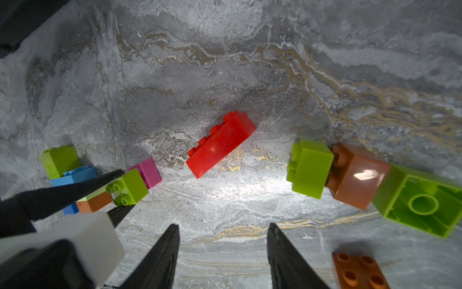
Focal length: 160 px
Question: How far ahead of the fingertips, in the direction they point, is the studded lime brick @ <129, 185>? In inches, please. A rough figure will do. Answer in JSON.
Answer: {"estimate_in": 3}

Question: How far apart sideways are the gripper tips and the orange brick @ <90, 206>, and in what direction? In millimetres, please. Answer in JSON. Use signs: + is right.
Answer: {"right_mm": -190}

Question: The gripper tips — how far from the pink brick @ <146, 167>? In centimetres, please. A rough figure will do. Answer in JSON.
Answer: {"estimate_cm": 14}

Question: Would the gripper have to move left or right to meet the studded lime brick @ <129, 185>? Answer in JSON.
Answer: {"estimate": "left"}

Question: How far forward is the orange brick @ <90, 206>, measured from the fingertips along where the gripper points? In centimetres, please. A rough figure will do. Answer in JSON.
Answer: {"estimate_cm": 10}

